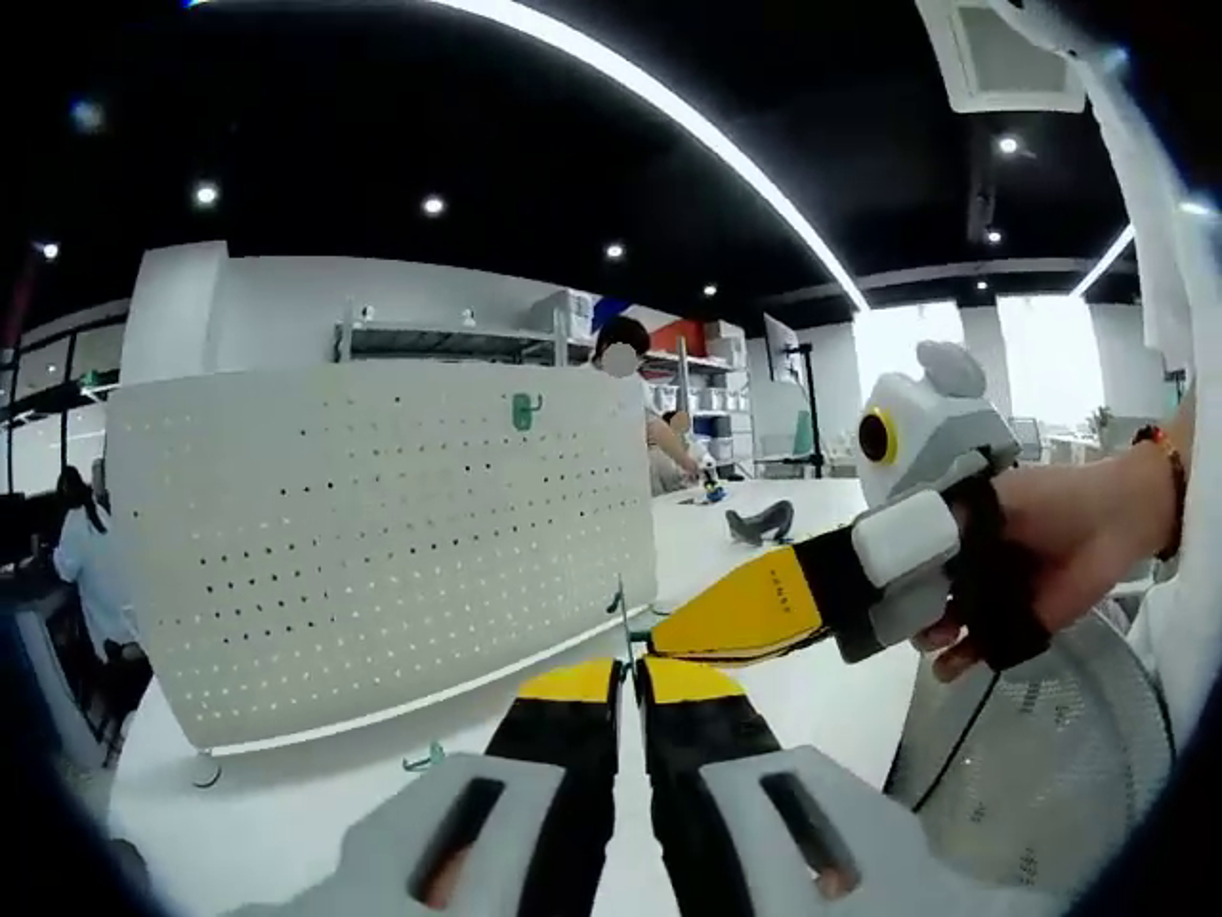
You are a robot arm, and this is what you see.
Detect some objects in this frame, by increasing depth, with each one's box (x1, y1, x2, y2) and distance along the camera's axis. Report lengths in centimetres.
1. black curved object: [726, 501, 794, 546]; 93.3 cm
2. metal storage shelf: [336, 323, 592, 365]; 201.0 cm
3. white storage bin: [529, 288, 594, 342]; 301.1 cm
4. metal storage shelf: [643, 352, 735, 374]; 385.4 cm
5. white storage bin: [706, 437, 733, 462]; 453.1 cm
6. white storage bin: [705, 321, 745, 342]; 487.3 cm

